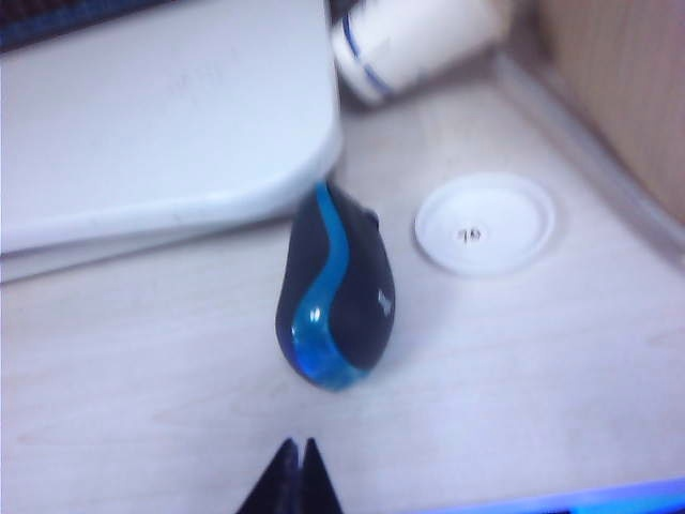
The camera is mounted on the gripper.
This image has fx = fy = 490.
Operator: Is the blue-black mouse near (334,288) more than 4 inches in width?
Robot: No
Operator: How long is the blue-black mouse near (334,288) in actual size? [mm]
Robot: Best guess, 82 millimetres.
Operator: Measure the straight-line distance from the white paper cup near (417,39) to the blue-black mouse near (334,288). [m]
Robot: Somewhere around 0.183 metres.
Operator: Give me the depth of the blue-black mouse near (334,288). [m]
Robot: The camera is 0.183 metres from the blue-black mouse near (334,288).
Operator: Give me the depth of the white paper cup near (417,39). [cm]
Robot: I'd estimate 29.0 centimetres.
